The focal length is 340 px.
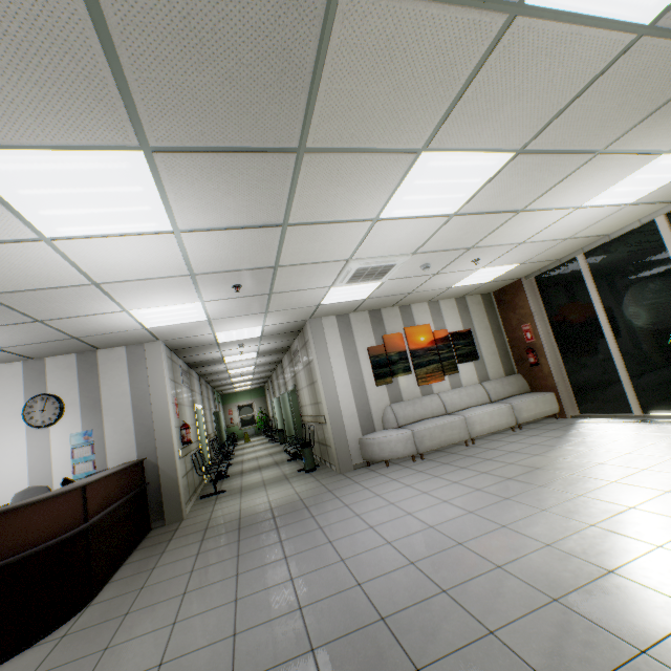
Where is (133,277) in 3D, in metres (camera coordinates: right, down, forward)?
(-2.25, -0.65, 3.74)

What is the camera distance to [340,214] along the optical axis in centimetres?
338

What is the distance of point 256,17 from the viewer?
1540mm

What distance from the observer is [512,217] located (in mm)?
4395

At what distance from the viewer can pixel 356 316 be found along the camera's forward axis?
771cm

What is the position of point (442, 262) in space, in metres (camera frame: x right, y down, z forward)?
(1.78, -1.21, 5.56)

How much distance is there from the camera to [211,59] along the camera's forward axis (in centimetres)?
167

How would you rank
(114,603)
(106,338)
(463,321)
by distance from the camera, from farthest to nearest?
(463,321)
(106,338)
(114,603)

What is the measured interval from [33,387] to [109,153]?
226 inches

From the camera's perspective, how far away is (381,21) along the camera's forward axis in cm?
167

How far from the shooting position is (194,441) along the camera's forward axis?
328 inches

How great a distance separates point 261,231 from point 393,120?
5.29 feet

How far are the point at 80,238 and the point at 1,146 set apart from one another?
103 cm

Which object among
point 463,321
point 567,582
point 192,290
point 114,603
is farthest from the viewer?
point 463,321

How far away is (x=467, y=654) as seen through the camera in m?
1.87

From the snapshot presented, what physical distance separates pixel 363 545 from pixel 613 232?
662 centimetres

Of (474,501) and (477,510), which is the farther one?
(474,501)

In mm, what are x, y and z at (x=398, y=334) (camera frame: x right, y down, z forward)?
(1475, -12, 7801)

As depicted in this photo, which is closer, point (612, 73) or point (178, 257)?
point (612, 73)

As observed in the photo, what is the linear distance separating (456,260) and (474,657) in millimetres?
4993

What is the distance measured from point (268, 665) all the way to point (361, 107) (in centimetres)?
359

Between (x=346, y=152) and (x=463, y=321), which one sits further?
(x=463, y=321)

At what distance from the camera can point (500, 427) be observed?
7016 millimetres
